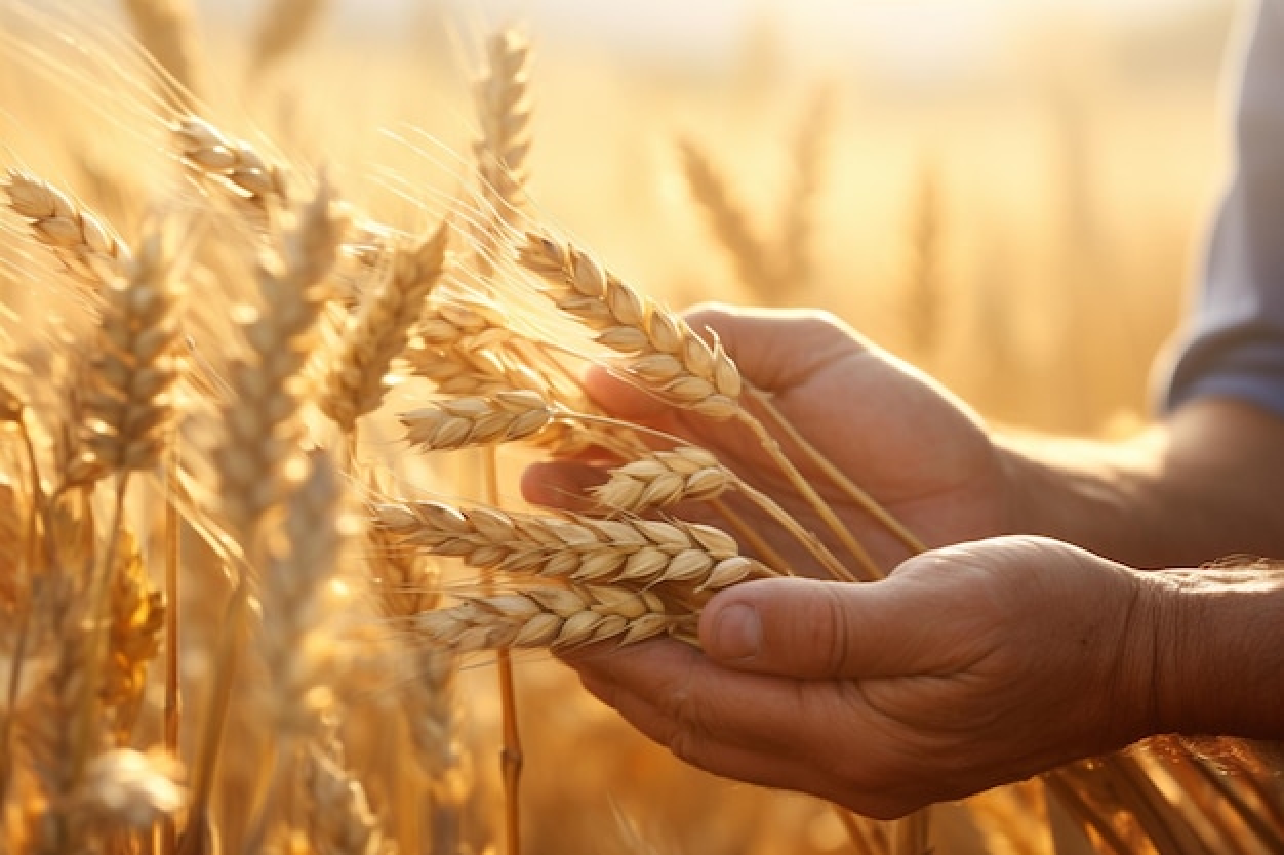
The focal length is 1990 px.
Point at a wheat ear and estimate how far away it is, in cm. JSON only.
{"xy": [273, 368], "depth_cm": 52.5}
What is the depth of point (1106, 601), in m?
0.722
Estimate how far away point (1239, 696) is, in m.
0.731
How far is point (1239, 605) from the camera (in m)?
0.744
